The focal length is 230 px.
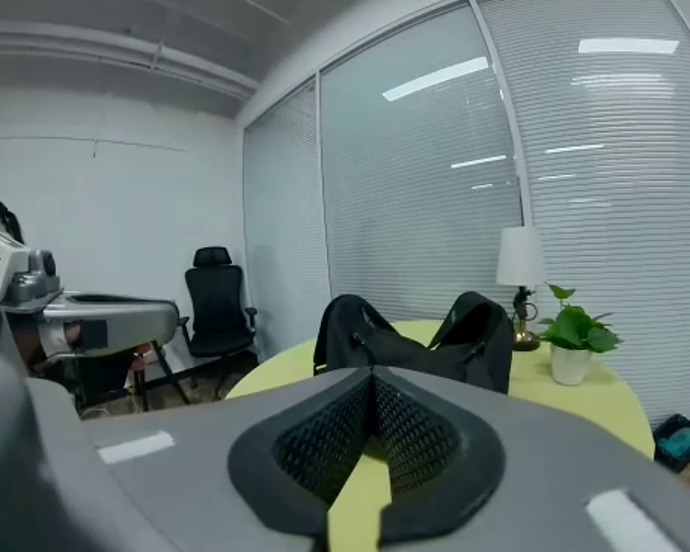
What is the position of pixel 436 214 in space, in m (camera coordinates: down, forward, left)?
(-0.275, 0.956, -0.414)

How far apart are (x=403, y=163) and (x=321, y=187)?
0.564 metres

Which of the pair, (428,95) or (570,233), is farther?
(428,95)

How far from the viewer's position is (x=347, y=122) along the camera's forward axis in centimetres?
119.6

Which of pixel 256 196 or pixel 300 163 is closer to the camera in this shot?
pixel 300 163

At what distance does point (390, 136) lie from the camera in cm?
103.2

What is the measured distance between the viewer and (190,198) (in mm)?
1892

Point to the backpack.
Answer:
(409,358)

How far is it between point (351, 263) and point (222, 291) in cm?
137.5

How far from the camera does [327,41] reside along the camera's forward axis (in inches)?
46.81

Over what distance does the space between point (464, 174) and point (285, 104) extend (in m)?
1.573

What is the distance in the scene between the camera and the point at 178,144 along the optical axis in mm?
1750

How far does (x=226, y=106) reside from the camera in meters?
2.009

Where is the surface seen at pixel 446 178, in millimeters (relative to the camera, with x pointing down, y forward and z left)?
(-433, 894, -452)

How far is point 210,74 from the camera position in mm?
1478

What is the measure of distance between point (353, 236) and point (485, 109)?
0.931 metres

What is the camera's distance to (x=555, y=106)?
0.526 meters

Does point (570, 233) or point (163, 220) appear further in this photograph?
point (163, 220)
